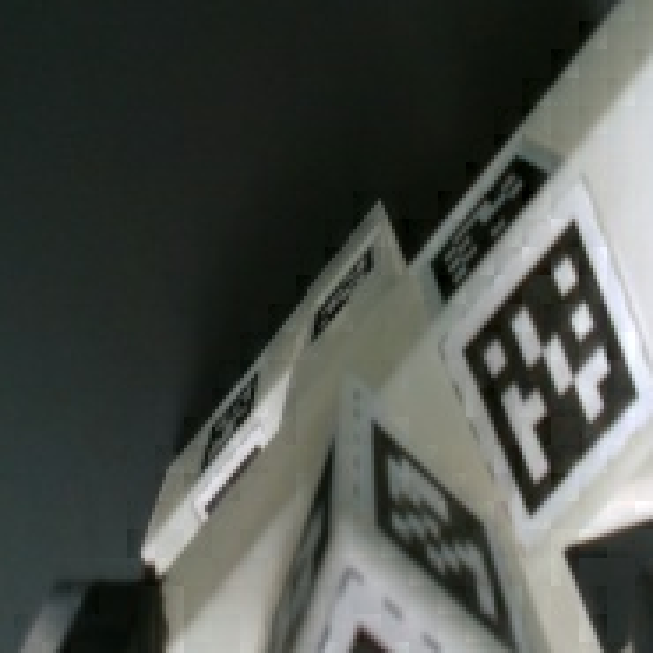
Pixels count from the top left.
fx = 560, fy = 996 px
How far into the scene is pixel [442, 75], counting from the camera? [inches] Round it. 7 inches
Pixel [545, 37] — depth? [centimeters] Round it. 17 centimeters
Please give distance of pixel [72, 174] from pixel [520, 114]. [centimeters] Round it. 15 centimeters
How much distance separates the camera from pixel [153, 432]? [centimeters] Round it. 20 centimeters
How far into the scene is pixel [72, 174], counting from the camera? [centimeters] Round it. 19 centimeters
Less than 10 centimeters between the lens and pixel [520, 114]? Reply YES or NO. NO
